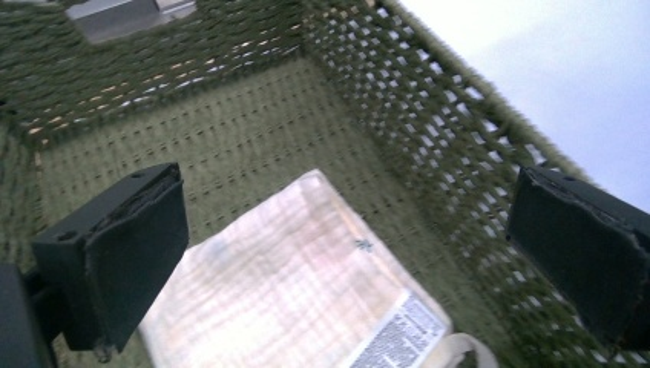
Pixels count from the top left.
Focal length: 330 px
Query: does the cloth at (299, 292) exceed 0.4 m in distance from the camera
Result: Nope.
Query: The spot at pixel (115, 141) vs the spot at pixel (610, 201): is the first one farther from the camera?
Result: Yep.
Query: Of the spot at pixel (253, 341) and the spot at pixel (353, 106), which sits deeper in the scene?
Result: The spot at pixel (353, 106).
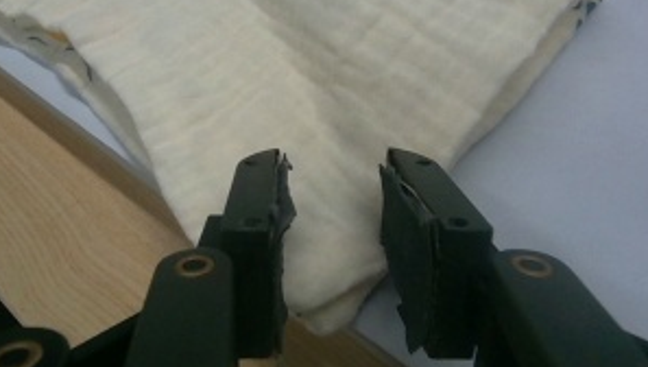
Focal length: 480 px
Query: does the spot at pixel (306, 95) exceed 0.06 m in distance from the camera
Result: Yep.
Query: The spot at pixel (507, 173) vs the cloth at (269, 20): is the first one farther from the camera?
Result: Nope.
Query: Of the spot at pixel (609, 175) and the spot at pixel (236, 197), which sits deeper in the scene?
Result: The spot at pixel (609, 175).
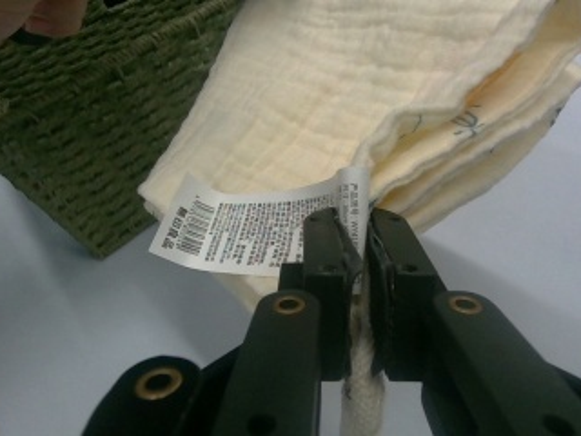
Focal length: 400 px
Query: does the white care label at (242, 233) exceed 0.08 m in distance from the camera
Result: Yep.
Query: The spot at pixel (106, 382) vs the spot at pixel (452, 366): is the first one farther from the camera?
Result: Yep.
Query: Of the spot at pixel (411, 375) and the spot at pixel (91, 84), which sits deeper in the scene?
Result: The spot at pixel (91, 84).
